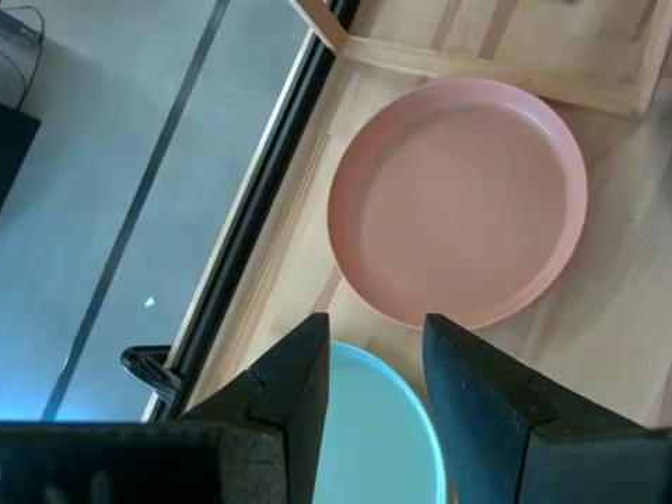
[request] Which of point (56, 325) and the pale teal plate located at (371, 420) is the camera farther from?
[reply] point (56, 325)
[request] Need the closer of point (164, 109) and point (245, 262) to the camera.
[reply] point (245, 262)
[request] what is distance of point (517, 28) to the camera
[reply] 34 cm
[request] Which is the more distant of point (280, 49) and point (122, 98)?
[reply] point (122, 98)
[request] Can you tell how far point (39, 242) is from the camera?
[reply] 213 cm
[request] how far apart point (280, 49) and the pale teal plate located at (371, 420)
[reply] 157 cm
